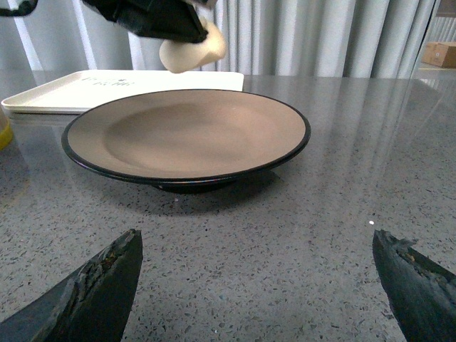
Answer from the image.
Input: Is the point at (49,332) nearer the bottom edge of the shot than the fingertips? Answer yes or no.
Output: yes
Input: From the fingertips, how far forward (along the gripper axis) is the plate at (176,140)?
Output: 208 millimetres
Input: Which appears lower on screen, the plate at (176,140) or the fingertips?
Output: the fingertips
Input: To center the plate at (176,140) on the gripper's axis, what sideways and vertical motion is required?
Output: left 65 millimetres, down 52 millimetres
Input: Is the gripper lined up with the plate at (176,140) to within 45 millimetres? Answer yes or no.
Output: no
